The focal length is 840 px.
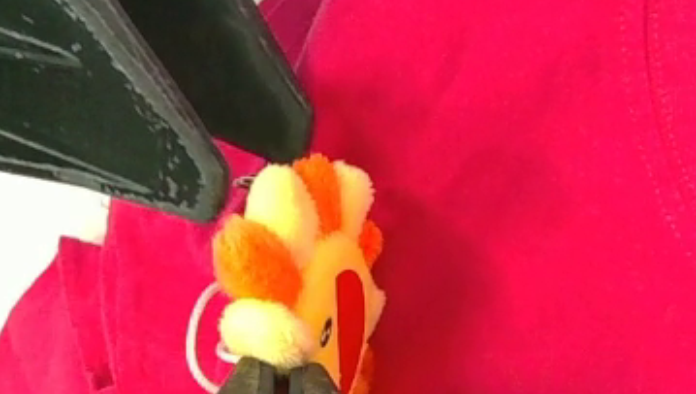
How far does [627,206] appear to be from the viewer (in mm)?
180

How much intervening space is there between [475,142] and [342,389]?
3.00 inches

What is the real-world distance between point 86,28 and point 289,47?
11.4 cm

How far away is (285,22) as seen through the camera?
26.1cm

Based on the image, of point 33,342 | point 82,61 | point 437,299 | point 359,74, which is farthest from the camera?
point 33,342

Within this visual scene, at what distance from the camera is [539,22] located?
20.4 cm

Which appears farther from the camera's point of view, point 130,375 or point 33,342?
point 33,342

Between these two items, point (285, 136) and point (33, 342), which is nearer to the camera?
point (285, 136)

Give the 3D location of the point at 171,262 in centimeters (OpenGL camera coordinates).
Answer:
(-5.4, -2.0, -25.5)

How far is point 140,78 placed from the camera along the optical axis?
148mm

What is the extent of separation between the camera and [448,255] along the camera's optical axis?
0.200 m

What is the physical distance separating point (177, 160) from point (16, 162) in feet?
0.114

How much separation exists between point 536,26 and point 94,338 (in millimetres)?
165

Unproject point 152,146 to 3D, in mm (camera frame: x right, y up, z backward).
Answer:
(-36, 9, -154)

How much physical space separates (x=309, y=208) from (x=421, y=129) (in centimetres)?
7.0

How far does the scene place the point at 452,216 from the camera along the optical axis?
0.202 meters

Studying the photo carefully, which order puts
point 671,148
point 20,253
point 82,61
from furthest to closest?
point 20,253
point 671,148
point 82,61

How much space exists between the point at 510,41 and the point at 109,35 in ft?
0.332

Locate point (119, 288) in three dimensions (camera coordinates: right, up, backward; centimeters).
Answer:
(-7.2, -2.9, -25.8)

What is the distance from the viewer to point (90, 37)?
0.149 meters

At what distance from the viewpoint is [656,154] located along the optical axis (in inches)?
7.06

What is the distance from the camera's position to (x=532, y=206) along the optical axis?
19.2 cm

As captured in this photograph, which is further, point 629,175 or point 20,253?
point 20,253
